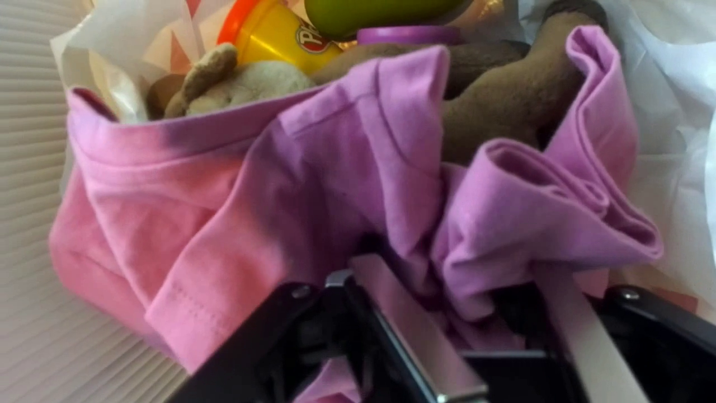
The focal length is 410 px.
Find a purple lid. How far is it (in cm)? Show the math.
Position in the image: (408, 34)
Edges: (357, 35), (460, 35)
Apparent size = 460 − 357 = 103 px
True size ≈ 4.6 cm
Distance from the camera = focal length × true size / apparent size = 410 × 4.6 / 103 = 18.3 cm
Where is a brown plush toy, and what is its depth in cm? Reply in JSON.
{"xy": [503, 101], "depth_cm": 13.9}
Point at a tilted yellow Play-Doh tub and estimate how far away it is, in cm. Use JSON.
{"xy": [274, 39], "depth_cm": 19.5}
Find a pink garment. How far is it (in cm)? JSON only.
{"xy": [358, 157], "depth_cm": 11.9}
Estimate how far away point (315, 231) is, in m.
0.133
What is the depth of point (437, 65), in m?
0.105
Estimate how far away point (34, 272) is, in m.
0.180
